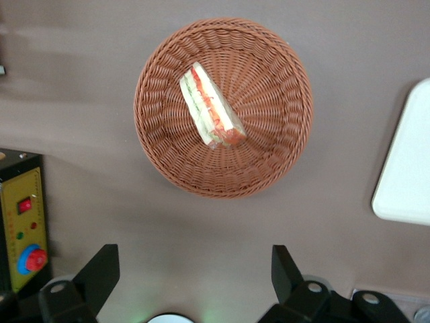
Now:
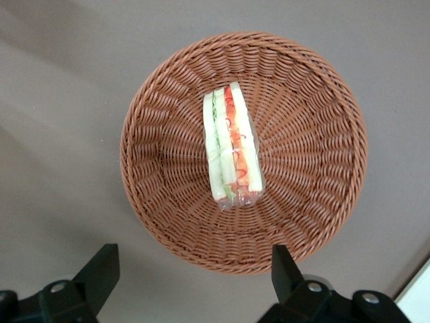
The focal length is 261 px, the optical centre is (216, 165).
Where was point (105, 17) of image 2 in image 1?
[92, 55]
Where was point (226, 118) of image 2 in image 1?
[197, 90]
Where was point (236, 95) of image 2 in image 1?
[198, 71]
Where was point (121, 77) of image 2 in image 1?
[120, 92]
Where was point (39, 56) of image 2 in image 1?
[62, 101]
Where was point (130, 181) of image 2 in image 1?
[155, 158]
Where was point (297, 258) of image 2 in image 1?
[287, 167]
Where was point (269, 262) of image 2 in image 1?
[269, 177]
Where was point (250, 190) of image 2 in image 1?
[225, 129]
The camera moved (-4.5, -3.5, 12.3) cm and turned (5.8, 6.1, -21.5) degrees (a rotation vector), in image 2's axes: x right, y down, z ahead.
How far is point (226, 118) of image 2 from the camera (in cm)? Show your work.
In image 1: (197, 90)
Lens distortion: small
Without the rotation = (197, 90) rotated by (-5.8, -6.1, 21.5) degrees = (194, 110)
Disparity in x = 194 - 226 = -32 px
Pixels from centre = 194 - 216 = -22 px
Depth = (focal length · move right - pixels from centre · move ahead) / disparity = (261 · (-4.5) - (-22) · 12.3) / (-32) = (-1174.5 - (-270.6)) / (-32) = -903.9 / (-32) = 28.2 cm
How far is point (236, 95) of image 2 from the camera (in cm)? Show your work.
In image 1: (198, 71)
Lens distortion: small
Without the rotation = (198, 71) rotated by (-5.8, -6.1, 21.5) degrees = (202, 94)
Disparity in x = 202 - 236 = -34 px
Pixels from centre = 202 - 216 = -14 px
Depth = (focal length · move right - pixels from centre · move ahead) / disparity = (261 · (-4.5) - (-14) · 12.3) / (-34) = (-1174.5 - (-172.2)) / (-34) = -1002.3 / (-34) = 29.5 cm
